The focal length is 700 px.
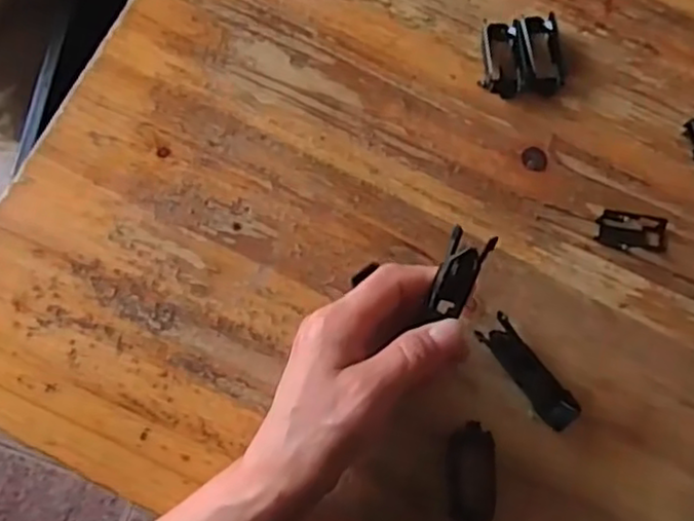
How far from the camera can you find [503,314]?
383 mm

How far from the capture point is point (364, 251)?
398 millimetres

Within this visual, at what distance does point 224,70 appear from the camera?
0.418 metres

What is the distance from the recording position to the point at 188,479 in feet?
1.189

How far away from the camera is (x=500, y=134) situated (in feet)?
1.369

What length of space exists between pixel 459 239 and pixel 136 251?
0.601ft

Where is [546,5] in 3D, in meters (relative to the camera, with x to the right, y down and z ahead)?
(0.124, -0.158, 0.436)

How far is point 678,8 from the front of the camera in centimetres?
44.2

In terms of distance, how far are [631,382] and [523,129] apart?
15.8cm

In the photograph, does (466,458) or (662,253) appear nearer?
(466,458)

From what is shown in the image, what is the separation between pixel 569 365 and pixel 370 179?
0.502 feet

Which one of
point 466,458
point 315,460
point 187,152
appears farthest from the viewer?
point 187,152

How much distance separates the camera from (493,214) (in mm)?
406

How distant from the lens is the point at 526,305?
39.6 centimetres

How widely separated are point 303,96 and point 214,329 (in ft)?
0.483

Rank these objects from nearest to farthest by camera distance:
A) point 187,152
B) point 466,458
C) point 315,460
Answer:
1. point 315,460
2. point 466,458
3. point 187,152

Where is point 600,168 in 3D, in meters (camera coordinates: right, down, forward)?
(0.151, -0.055, 0.419)

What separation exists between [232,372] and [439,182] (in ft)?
0.525

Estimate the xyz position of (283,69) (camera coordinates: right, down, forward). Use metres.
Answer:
(-0.038, -0.115, 0.421)

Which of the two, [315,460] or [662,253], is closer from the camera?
[315,460]

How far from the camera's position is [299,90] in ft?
1.370

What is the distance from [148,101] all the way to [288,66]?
0.085 m
